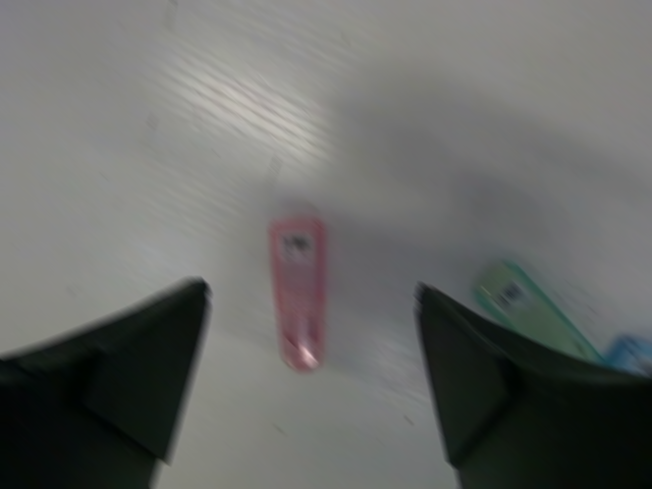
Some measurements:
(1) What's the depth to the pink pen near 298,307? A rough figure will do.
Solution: 205 millimetres
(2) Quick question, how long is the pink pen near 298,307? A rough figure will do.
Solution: 85 millimetres
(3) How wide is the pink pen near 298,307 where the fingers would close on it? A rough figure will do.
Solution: 25 millimetres
